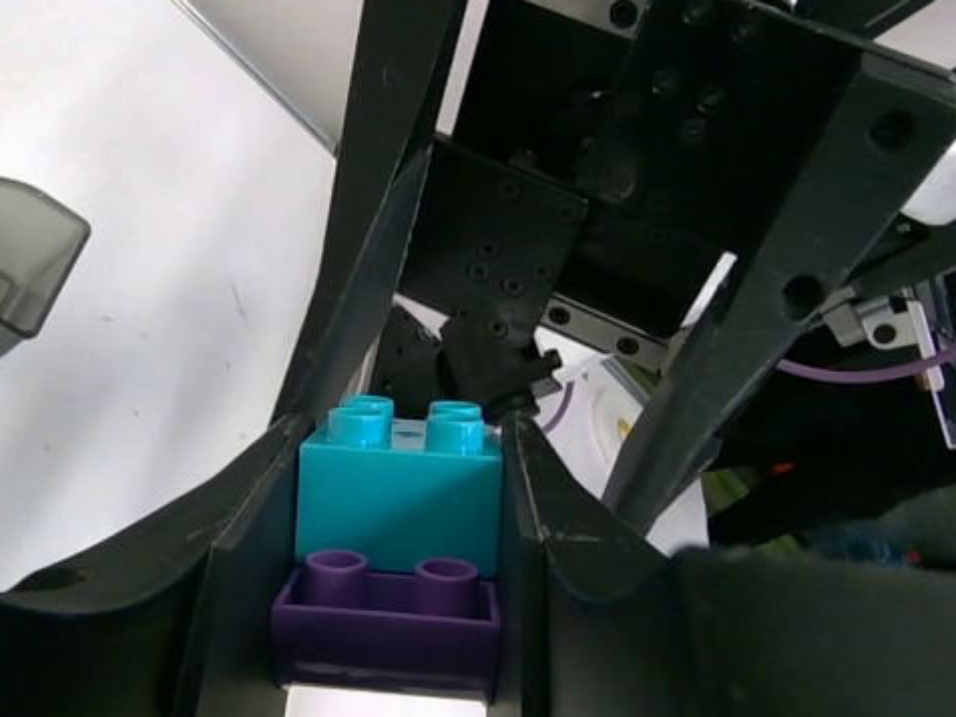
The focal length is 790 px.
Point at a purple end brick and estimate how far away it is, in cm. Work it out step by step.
Position in the image: (422, 633)
Edge pixels: (380, 689), (389, 575)
Size in the image = sqrt((389 - 380)**2 + (689 - 575)**2) = 114 px
Actual size ~ 1.6 cm
Depth = focal length * actual size / size in the image = 790 * 1.6 / 114 = 11.1 cm
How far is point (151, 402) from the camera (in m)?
0.468
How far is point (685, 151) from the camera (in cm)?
16.6
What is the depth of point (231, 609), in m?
0.090
